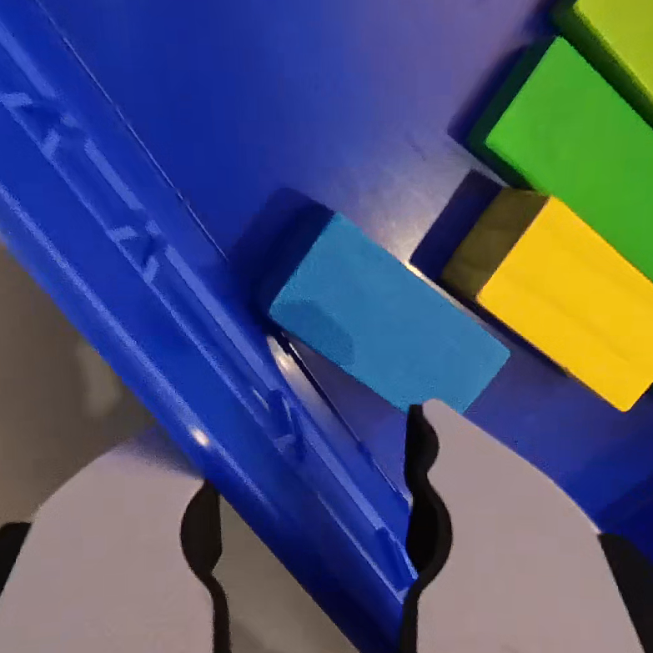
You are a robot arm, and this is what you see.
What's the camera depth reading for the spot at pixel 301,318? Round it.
About 17 cm.
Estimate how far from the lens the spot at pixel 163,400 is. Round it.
About 10 cm.
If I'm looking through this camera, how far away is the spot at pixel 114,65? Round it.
About 18 cm.
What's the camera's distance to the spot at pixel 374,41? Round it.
About 19 cm.
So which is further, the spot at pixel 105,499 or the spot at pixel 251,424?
The spot at pixel 251,424.
